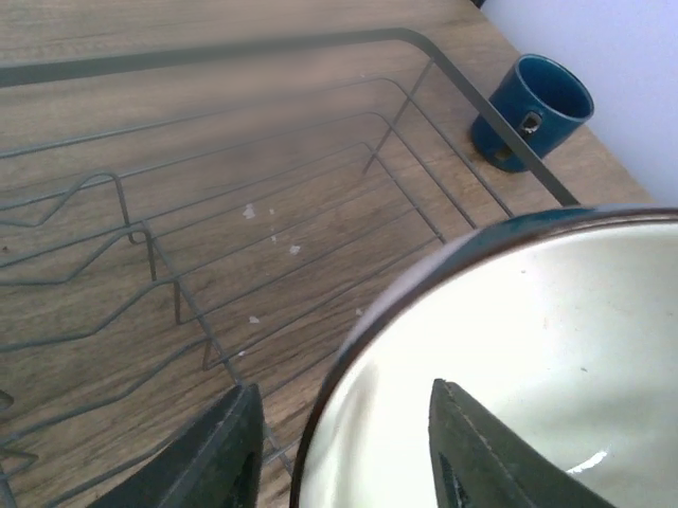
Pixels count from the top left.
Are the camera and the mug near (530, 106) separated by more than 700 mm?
no
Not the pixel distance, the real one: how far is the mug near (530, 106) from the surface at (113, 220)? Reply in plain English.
Around 359 mm, point to point.
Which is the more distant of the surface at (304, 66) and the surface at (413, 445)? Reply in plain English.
Looks like the surface at (304, 66).
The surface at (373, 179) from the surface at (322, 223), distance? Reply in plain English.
Straight line: 76 mm.
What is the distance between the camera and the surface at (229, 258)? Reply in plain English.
289 mm or so.
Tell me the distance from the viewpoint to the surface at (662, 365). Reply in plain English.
Looks like 110 mm.
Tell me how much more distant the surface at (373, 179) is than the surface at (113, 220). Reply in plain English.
The gap is 101 mm.
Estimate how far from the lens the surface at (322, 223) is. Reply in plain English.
About 331 mm.
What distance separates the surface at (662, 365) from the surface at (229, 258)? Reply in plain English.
~245 mm
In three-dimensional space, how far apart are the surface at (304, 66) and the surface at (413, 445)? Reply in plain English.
They're about 395 mm apart.
